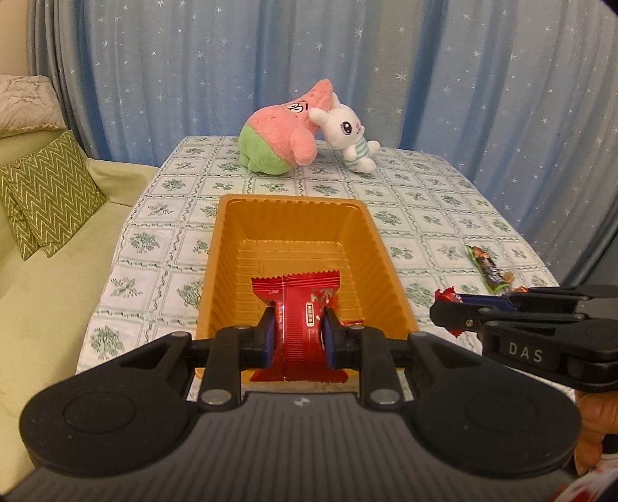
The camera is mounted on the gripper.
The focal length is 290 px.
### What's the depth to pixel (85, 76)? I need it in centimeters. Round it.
The camera is 81 cm from pixel (85, 76).

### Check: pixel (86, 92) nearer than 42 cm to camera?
No

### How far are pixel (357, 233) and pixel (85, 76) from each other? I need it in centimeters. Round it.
They're about 129 cm apart.

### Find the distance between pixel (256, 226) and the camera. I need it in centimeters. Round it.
Pixel (256, 226) sits about 43 cm away.

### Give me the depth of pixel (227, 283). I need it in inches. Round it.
Looks like 13 in.

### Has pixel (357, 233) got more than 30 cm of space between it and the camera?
Yes

